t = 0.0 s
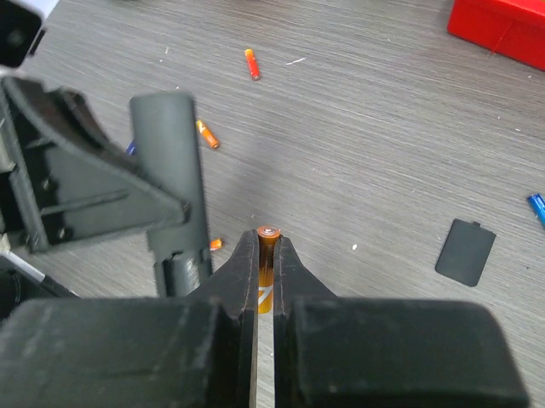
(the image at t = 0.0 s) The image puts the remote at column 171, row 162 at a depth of 19.1 cm.
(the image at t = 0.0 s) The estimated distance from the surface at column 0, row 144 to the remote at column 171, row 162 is 9.1 cm.
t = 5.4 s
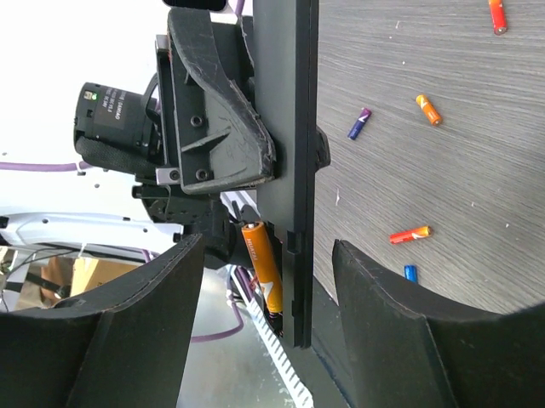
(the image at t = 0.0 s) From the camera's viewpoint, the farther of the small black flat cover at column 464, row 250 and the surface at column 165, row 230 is the small black flat cover at column 464, row 250.
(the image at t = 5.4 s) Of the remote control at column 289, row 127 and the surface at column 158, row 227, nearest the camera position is the remote control at column 289, row 127.
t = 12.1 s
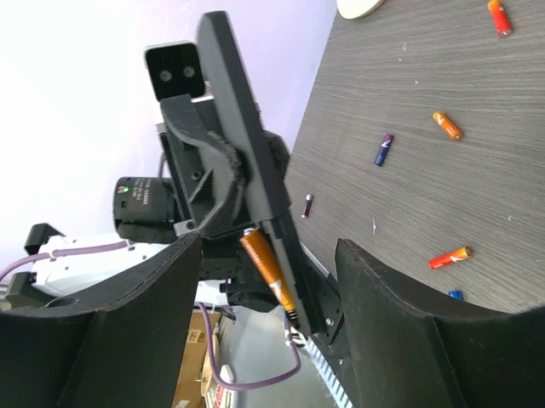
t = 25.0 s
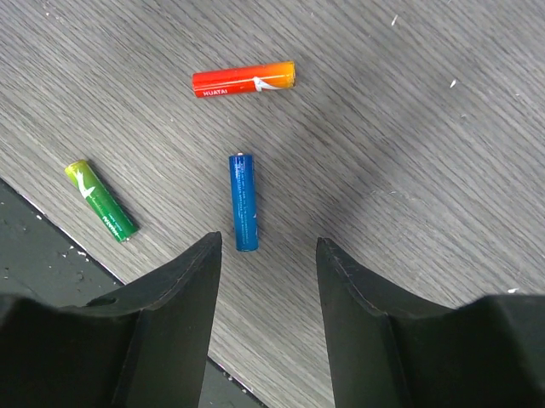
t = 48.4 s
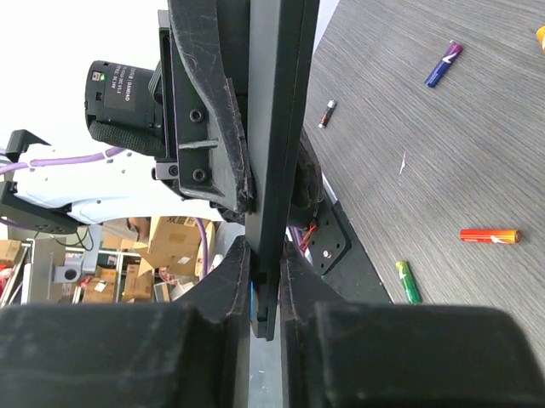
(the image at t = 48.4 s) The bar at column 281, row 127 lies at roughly 8.6 cm from the camera.
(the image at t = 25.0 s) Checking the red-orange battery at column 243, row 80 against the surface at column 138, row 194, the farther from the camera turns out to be the surface at column 138, row 194.
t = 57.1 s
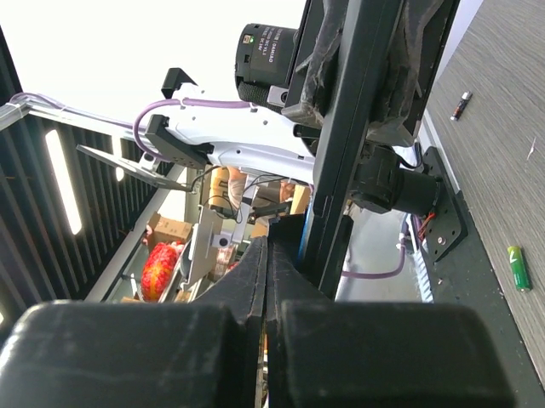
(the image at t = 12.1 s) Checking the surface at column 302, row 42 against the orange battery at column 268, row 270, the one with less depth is the orange battery at column 268, row 270.
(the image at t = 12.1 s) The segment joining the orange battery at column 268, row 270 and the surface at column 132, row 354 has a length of 8.3 cm.
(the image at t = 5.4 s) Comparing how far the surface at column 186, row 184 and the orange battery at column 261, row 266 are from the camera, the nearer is the orange battery at column 261, row 266.
